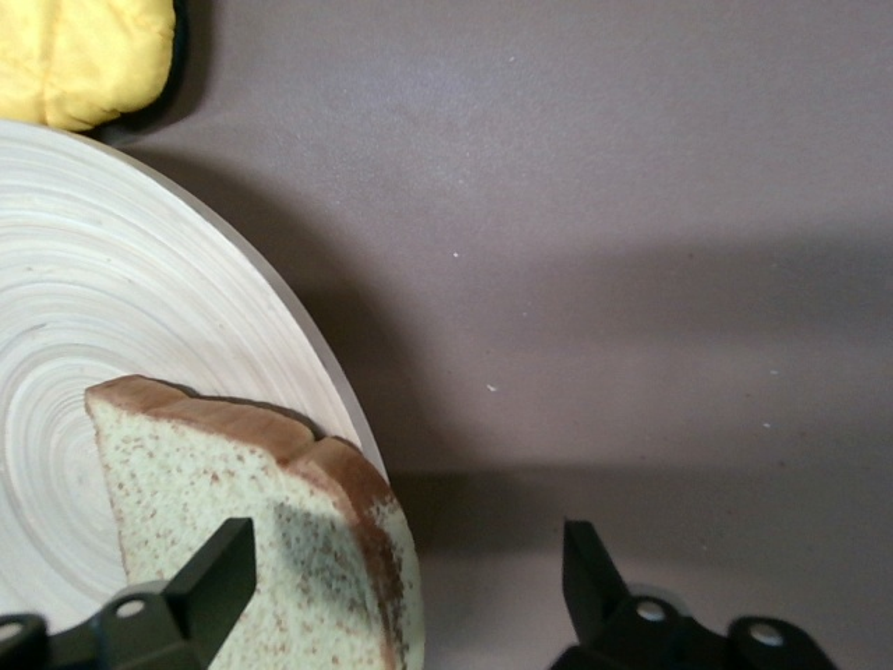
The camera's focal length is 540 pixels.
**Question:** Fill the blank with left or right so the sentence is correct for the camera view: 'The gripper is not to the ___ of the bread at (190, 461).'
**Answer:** Left

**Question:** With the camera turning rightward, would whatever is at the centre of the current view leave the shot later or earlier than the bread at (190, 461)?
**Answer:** Later

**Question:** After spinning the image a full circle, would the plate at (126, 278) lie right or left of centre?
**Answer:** Left

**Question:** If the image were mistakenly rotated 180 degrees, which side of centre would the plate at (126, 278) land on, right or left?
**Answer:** Right

